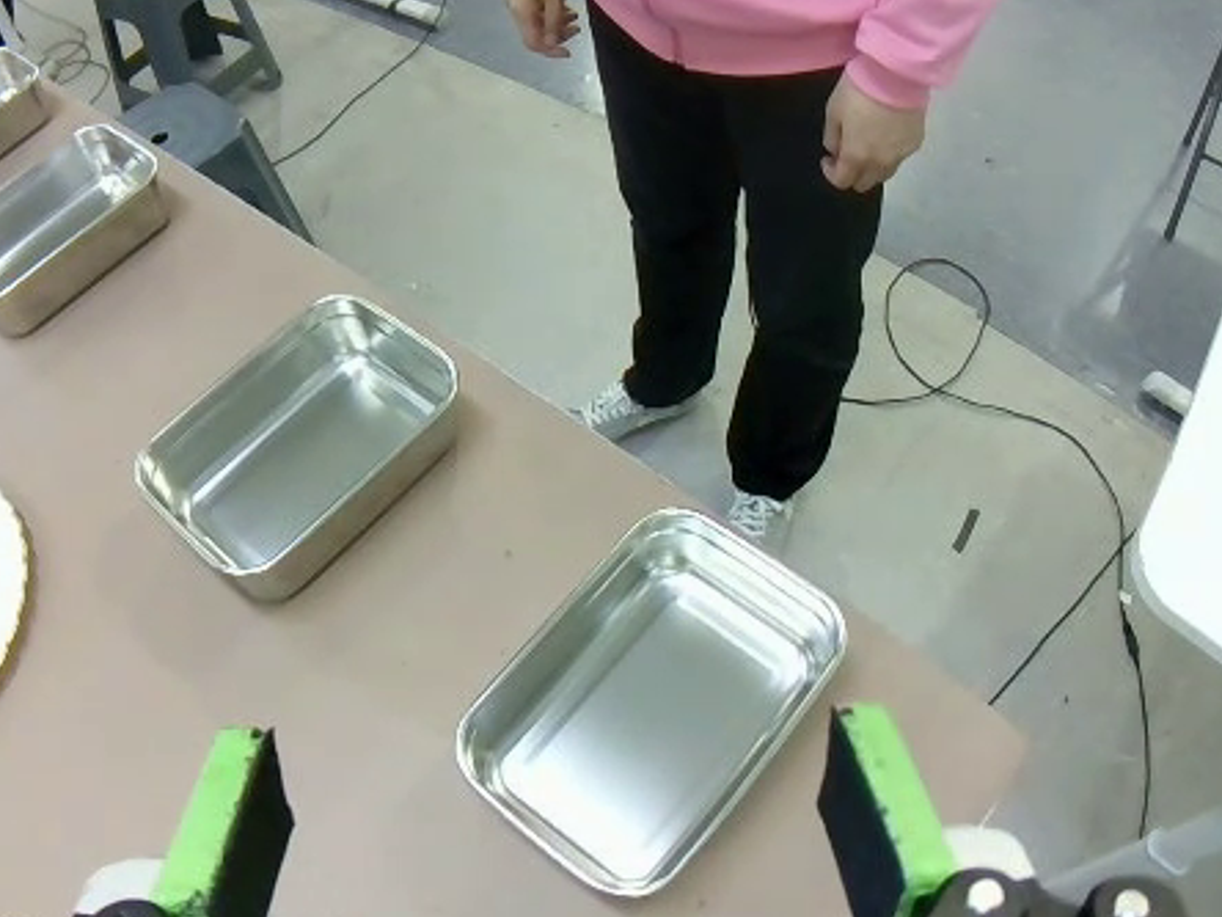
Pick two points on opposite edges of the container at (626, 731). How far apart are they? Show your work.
Real span ~ 18.4 cm
Edges: (536, 840), (764, 557)
Apparent span = sqrt((764 - 536)**2 + (840 - 557)**2) = 363 px
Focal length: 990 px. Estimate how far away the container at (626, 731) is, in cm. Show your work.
Depth = focal length * real span / apparent span = 990 * 18.4 / 363 = 50.2 cm
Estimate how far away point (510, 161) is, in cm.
213.5
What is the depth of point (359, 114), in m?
2.298
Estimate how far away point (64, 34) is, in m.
2.710
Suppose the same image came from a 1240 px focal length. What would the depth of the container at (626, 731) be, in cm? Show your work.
Depth = focal length * real span / apparent span = 1240 * 18.4 / 363 = 62.9 cm
